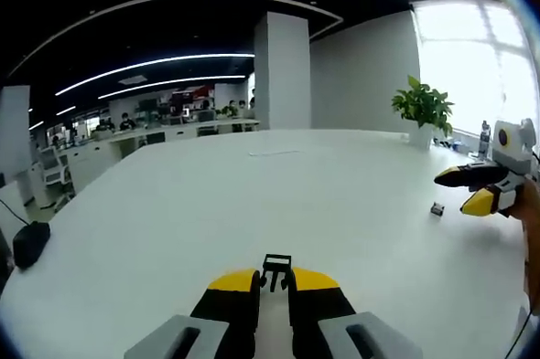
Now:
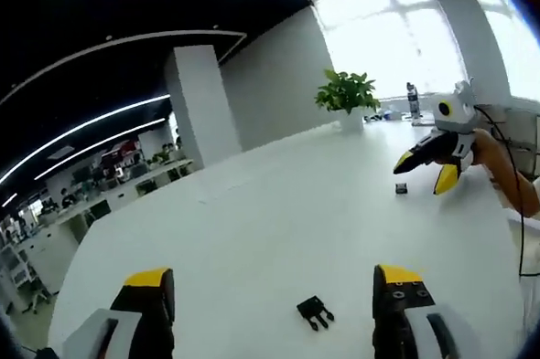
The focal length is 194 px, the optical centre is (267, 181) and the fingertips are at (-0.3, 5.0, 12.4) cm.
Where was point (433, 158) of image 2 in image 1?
[477, 184]
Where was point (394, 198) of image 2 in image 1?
[427, 217]
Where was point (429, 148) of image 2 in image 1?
[477, 173]
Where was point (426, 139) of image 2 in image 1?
[478, 164]
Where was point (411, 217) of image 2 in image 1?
[434, 239]
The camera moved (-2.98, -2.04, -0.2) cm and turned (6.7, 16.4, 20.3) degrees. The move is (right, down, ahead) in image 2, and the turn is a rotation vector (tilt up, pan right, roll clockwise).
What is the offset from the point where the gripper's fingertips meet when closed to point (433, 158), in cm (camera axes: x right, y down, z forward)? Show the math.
In image 1: (477, 184)
Lens distortion: too large to triangulate
Depth ≈ 19.7 cm
Right of the camera ≈ 23.2 cm
Down from the camera ≈ -3.2 cm
From the fingertips = (right, down, depth) − fingertips = (23.2, -3.2, 19.7) − (-0.3, 5.0, 12.4) = (23.5, -8.2, 7.3) cm
If I closed now, would that point be between the fingertips? no
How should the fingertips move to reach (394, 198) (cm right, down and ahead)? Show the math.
In image 1: (427, 217)
Lens distortion: too large to triangulate
Depth ≈ 24.6 cm
Right of the camera ≈ 18.9 cm
Down from the camera ≈ 2.6 cm
From the fingertips = (right, down, depth) − fingertips = (18.9, 2.6, 24.6) − (-0.3, 5.0, 12.4) = (19.2, -2.4, 12.2) cm
If I closed now, would that point be between the fingertips? no
